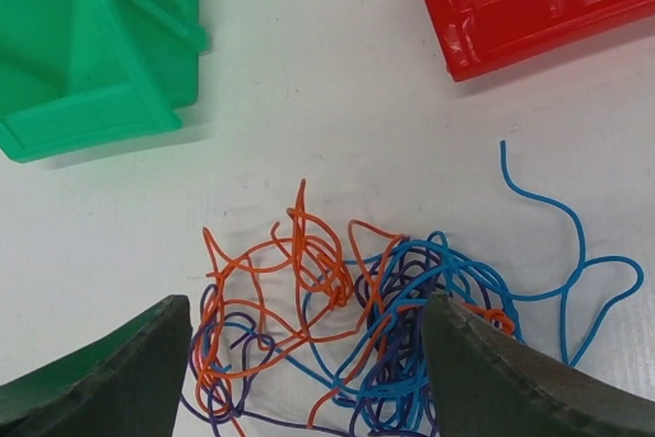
sideways move needed to align with the green bin located at column 69, row 36?
To line the gripper up with the green bin located at column 69, row 36, it needs to move 0.154 metres to the left.

How far must the jaws travel forward to reach the level of the green bin located at column 69, row 36?
The along-axis distance from the fingertips to the green bin located at column 69, row 36 works out to 0.241 metres.

